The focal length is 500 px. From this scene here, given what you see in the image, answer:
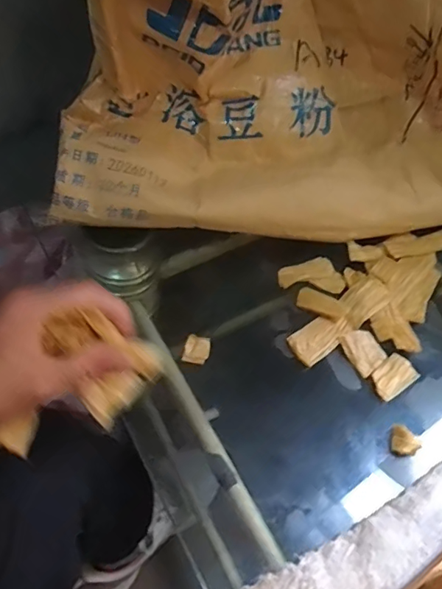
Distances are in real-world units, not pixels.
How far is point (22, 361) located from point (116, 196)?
0.645 feet

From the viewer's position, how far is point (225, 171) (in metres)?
0.469

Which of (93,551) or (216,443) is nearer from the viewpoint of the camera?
(216,443)

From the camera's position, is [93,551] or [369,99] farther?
[93,551]

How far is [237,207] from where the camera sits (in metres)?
0.442

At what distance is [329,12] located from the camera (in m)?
0.471

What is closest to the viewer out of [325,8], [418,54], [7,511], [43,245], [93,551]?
[7,511]

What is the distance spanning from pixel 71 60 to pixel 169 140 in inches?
7.61

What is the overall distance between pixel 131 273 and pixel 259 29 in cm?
27.0

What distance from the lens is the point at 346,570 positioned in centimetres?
33.2

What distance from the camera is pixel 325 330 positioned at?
1.404 ft

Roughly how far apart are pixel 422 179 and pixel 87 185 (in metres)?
0.310

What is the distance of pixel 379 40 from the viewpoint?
45.4 centimetres

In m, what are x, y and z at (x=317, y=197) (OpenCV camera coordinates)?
(0.088, -0.089, 0.454)

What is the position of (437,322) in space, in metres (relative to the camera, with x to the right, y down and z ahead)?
(0.187, 0.023, 0.445)

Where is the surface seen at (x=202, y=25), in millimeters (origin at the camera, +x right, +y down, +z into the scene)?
(-15, -223, 392)

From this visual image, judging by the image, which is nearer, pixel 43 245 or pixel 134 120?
pixel 134 120

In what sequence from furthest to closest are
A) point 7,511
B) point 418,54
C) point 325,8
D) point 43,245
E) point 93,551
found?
point 43,245 → point 93,551 → point 325,8 → point 418,54 → point 7,511

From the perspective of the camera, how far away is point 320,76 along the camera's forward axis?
0.475 meters

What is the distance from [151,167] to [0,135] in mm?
225

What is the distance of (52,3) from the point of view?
506 mm

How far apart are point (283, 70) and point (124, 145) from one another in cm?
17.1

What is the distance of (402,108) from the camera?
19.34 inches
